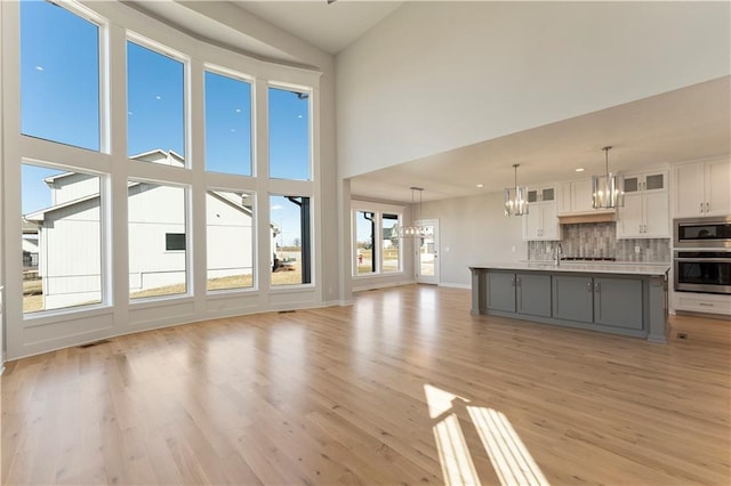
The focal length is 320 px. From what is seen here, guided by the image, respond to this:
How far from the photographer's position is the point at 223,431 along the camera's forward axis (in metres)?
2.21

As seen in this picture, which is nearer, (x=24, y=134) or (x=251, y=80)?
(x=24, y=134)

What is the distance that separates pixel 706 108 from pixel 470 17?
2.92 m

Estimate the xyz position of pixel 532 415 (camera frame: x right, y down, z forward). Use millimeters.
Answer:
(1219, 1261, 2363)

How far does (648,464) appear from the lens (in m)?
1.82

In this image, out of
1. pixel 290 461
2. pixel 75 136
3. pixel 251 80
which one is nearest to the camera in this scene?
pixel 290 461

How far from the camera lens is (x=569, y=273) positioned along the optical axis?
4781mm

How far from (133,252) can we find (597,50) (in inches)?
261

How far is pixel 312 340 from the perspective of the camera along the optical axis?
437 centimetres

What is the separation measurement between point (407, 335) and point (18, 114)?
5.57 m

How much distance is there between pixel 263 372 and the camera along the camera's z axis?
10.7ft

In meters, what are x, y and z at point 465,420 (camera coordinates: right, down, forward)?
(0.71, 1.26, 2.30)

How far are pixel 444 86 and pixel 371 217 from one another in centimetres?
558

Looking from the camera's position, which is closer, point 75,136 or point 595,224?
point 75,136

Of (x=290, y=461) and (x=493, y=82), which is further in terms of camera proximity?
(x=493, y=82)

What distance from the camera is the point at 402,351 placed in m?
3.83

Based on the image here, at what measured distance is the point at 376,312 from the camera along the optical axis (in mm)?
6238

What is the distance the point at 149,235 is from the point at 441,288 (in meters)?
7.40

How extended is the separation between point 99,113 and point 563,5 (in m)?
6.18

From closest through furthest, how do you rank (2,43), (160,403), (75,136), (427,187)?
(160,403) → (2,43) → (75,136) → (427,187)

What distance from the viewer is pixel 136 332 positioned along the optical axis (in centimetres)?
491

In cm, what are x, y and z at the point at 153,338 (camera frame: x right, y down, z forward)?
(-301, 136, 461)

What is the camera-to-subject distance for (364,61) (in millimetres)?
6312
